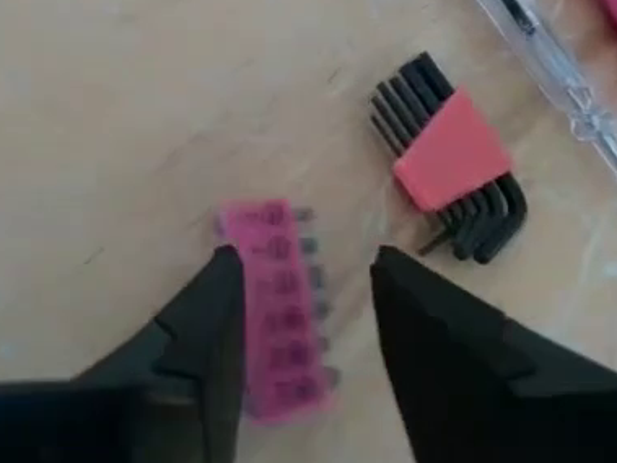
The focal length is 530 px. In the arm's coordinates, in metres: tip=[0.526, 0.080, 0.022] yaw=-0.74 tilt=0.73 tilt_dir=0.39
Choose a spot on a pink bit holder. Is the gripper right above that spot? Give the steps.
Pink bit holder: at (274, 308)
Going straight down, the gripper lands at: (289, 286)
Gap right in the picture ~ -0.004 m
Gap up in the picture ~ -0.005 m
Picture right, in the arm's axes = (cos(yaw), sin(yaw)) = (cos(-0.74), sin(-0.74)) = (0.738, -0.674)
Picture up, in the arm's axes = (-sin(yaw), cos(yaw)) = (0.674, 0.738)
Move = gap right * picture right + gap up * picture up = -0.004 * (0.738, -0.674) + (-0.005) * (0.674, 0.738) = (-0.006, -0.001) m
Target = tip + move = (0.526, 0.080) + (-0.006, -0.001) = (0.520, 0.079) m
Length of the move = sqrt((-0.006)**2 + (-0.001)**2) = 0.006 m
Lined up (within 0.02 m)? 0.006 < 0.02, so yes
